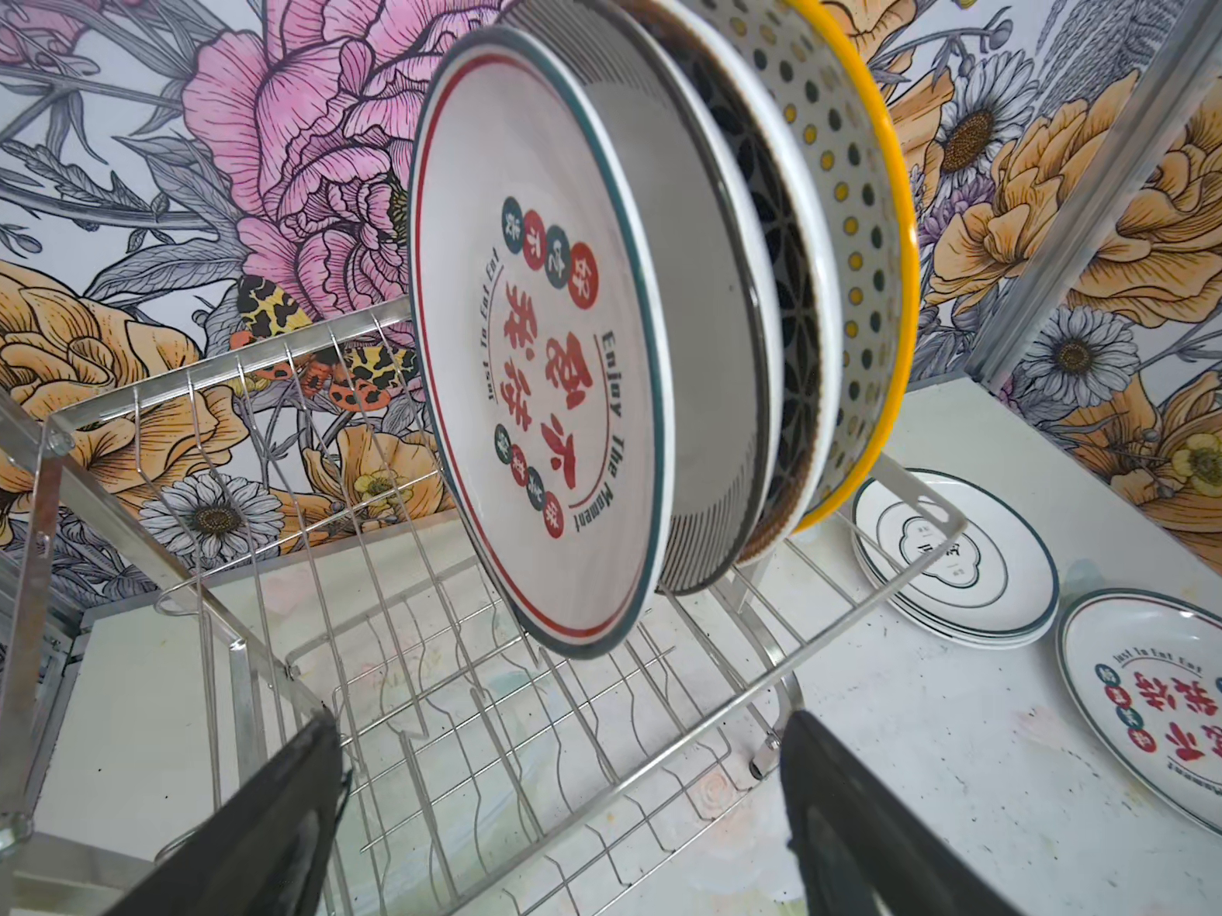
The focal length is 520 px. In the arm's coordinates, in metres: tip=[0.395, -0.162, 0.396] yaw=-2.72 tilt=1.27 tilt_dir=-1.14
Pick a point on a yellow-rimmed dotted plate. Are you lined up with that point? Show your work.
Yellow-rimmed dotted plate: at (861, 242)
Spot straight below the gripper: below the image
Error right in the image ~ 0.077 m
Error up in the image ~ 0.094 m
Image right, in the arm's axes = (cos(yaw), sin(yaw)) = (cos(-2.72), sin(-2.72)) = (-0.912, -0.409)
Image up, in the arm's axes = (-sin(yaw), cos(yaw)) = (0.409, -0.912)
Move = error right * image right + error up * image up = 0.077 * (-0.912, -0.409) + 0.094 * (0.409, -0.912) = (-0.032, -0.117) m
New position = tip + move = (0.395, -0.162) + (-0.032, -0.117) = (0.363, -0.279) m
Length of the move = sqrt((-0.032)**2 + (-0.117)**2) = 0.121 m
Lined up (within 0.02 m)? 0.121 >= 0.02, so no
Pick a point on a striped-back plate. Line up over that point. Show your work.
Striped-back plate: at (707, 322)
Spot straight below the gripper: below the image
Error right in the image ~ 0.037 m
Error up in the image ~ 0.079 m
Image right, in the arm's axes = (cos(yaw), sin(yaw)) = (cos(-2.72), sin(-2.72)) = (-0.912, -0.409)
Image up, in the arm's axes = (-sin(yaw), cos(yaw)) = (0.409, -0.912)
Move = error right * image right + error up * image up = 0.037 * (-0.912, -0.409) + 0.079 * (0.409, -0.912) = (-0.001, -0.087) m
New position = tip + move = (0.395, -0.162) + (-0.001, -0.087) = (0.394, -0.249) m
Length of the move = sqrt((-0.001)**2 + (-0.087)**2) = 0.087 m
Lined up before the move (within 0.02 m)? 0.087 >= 0.02, so no
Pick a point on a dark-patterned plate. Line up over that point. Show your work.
Dark-patterned plate: at (798, 322)
Spot straight below the gripper: below the image
Error right in the image ~ 0.060 m
Error up in the image ~ 0.080 m
Image right, in the arm's axes = (cos(yaw), sin(yaw)) = (cos(-2.72), sin(-2.72)) = (-0.912, -0.409)
Image up, in the arm's axes = (-sin(yaw), cos(yaw)) = (0.409, -0.912)
Move = error right * image right + error up * image up = 0.060 * (-0.912, -0.409) + 0.080 * (0.409, -0.912) = (-0.022, -0.098) m
New position = tip + move = (0.395, -0.162) + (-0.022, -0.098) = (0.373, -0.260) m
Length of the move = sqrt((-0.022)**2 + (-0.098)**2) = 0.100 m
Lined up before the move (within 0.02 m)? 0.100 >= 0.02, so no
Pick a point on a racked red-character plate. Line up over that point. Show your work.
Racked red-character plate: at (548, 364)
Spot straight below the gripper: below the image
Error right in the image ~ -0.005 m
Error up in the image ~ 0.128 m
Image right, in the arm's axes = (cos(yaw), sin(yaw)) = (cos(-2.72), sin(-2.72)) = (-0.912, -0.409)
Image up, in the arm's axes = (-sin(yaw), cos(yaw)) = (0.409, -0.912)
Move = error right * image right + error up * image up = -0.005 * (-0.912, -0.409) + 0.128 * (0.409, -0.912) = (0.057, -0.115) m
New position = tip + move = (0.395, -0.162) + (0.057, -0.115) = (0.452, -0.277) m
Length of the move = sqrt(0.057**2 + (-0.115)**2) = 0.128 m
Lined up before the move (within 0.02 m)? 0.128 >= 0.02, so no
